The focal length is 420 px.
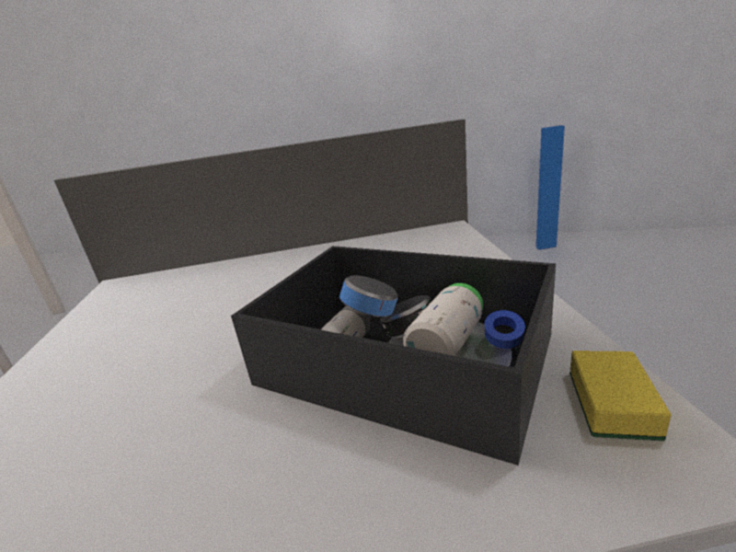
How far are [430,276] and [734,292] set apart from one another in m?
2.233

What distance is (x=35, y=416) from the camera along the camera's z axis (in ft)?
2.040

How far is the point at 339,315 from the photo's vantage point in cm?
66.6

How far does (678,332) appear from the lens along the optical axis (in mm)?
1867

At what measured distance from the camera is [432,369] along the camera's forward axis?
442mm

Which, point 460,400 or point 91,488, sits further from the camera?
point 91,488

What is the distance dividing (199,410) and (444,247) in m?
0.657

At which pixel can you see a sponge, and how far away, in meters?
(618, 396), 0.464 meters

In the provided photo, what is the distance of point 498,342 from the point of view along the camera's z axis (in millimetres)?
588

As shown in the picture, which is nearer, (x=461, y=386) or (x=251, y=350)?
(x=461, y=386)

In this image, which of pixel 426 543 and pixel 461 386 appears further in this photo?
pixel 461 386

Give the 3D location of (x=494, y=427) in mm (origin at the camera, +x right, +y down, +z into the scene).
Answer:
(131, 157, 436)

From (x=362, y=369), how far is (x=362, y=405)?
58 mm

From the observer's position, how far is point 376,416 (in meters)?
0.518

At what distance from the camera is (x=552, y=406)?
0.513 m

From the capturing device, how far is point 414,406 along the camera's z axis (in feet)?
1.572

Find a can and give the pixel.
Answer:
(368, 296)

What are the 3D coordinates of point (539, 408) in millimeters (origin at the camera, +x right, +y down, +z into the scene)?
(209, 162, 511)

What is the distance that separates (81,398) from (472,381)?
59.6 centimetres
